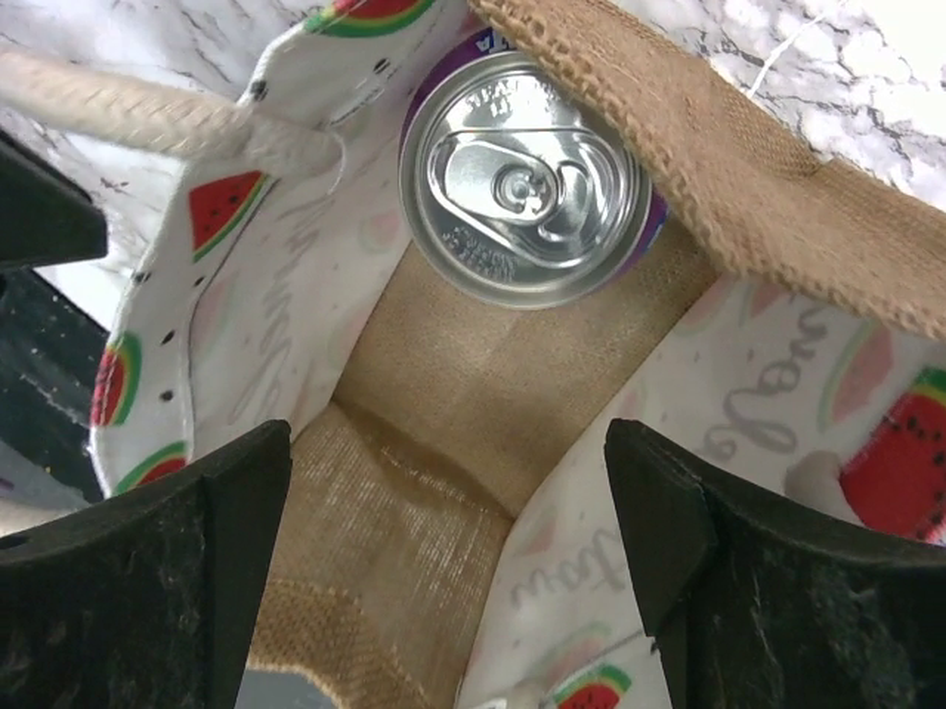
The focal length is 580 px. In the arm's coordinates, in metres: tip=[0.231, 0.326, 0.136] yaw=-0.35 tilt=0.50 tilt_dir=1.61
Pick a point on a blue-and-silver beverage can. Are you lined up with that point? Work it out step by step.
Blue-and-silver beverage can: at (529, 206)
Where the gripper would land: (510, 289)
Offset right in the image: about 0.019 m
Offset up in the image: about 0.057 m
Image right, in the arm's axes = (cos(yaw), sin(yaw)) = (cos(-0.35), sin(-0.35)) = (0.939, -0.343)
Image up, in the arm's axes = (-sin(yaw), cos(yaw)) = (0.343, 0.939)
Move = offset right * image right + offset up * image up = 0.019 * (0.939, -0.343) + 0.057 * (0.343, 0.939) = (0.037, 0.047) m
Goal = tip + move = (0.231, 0.326) + (0.037, 0.047) = (0.268, 0.373) m
Distance to move = sqrt(0.037^2 + 0.047^2) = 0.060 m
Lined up (within 0.02 m)? 0.060 >= 0.02, so no
